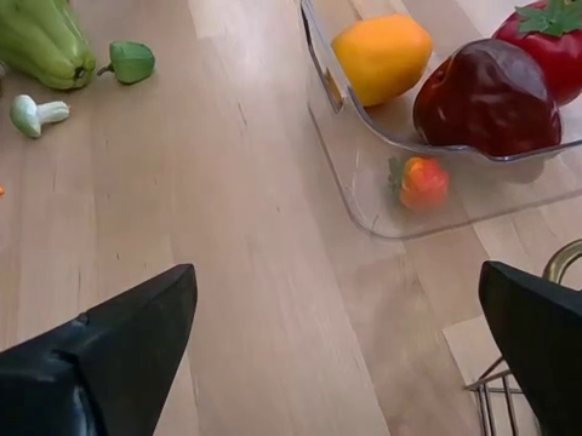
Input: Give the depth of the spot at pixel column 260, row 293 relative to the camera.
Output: Depth: 0.24 meters.
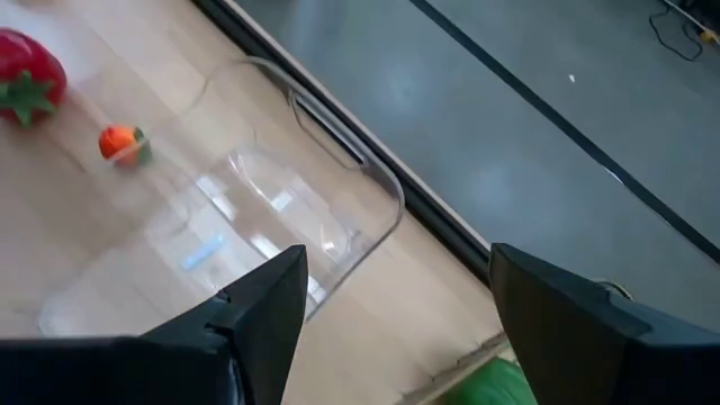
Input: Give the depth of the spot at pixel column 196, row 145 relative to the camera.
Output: Depth: 0.35 meters.
